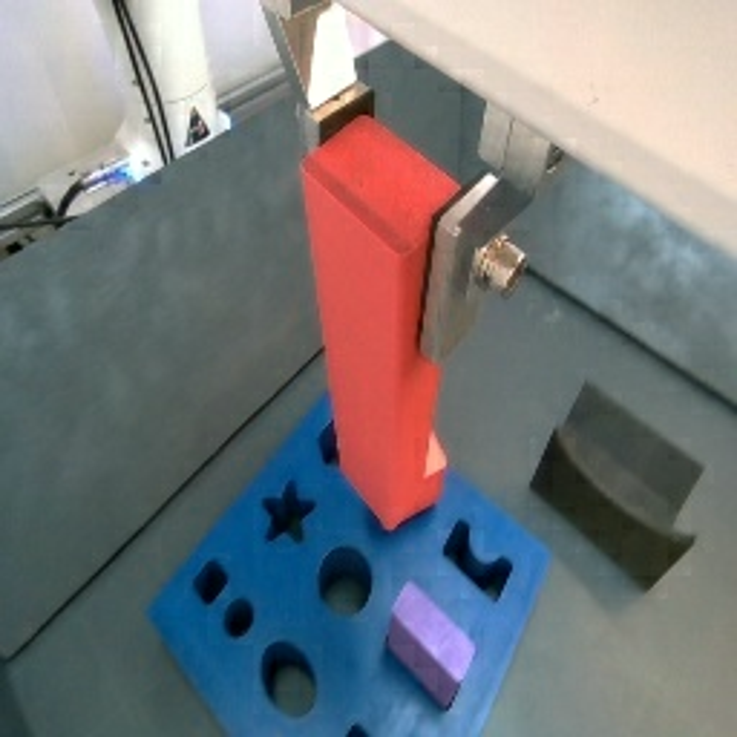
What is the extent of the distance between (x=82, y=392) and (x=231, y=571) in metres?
0.18

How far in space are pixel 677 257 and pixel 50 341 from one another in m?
0.67

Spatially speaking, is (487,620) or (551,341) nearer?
(487,620)

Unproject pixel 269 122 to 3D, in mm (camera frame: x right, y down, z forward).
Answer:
(-101, -209, 501)

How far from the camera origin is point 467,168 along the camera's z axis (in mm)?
660

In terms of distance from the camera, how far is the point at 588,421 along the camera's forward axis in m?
0.47

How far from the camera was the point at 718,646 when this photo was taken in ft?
1.24

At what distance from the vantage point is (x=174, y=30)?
1.677 ft

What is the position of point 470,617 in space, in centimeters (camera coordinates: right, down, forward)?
(8.4, 14.0, 34.0)

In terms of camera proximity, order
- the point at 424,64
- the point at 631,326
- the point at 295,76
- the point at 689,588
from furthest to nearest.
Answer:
the point at 424,64 > the point at 631,326 > the point at 689,588 > the point at 295,76

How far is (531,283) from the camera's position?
608 millimetres

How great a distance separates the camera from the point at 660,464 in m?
0.44

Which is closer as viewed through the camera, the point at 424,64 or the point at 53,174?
the point at 424,64

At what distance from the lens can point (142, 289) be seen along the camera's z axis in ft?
1.39

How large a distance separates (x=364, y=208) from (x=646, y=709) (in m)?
0.40

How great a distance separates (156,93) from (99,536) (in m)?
0.38

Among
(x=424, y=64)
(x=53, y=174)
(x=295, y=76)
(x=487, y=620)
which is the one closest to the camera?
(x=295, y=76)

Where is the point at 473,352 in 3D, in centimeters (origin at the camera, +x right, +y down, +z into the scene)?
(13.7, -1.7, 54.4)

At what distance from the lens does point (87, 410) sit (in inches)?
15.61

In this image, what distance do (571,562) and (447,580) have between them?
0.462ft

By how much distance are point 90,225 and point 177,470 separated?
186 millimetres

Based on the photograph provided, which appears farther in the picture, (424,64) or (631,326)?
(424,64)

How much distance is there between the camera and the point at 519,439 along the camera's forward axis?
0.48 meters
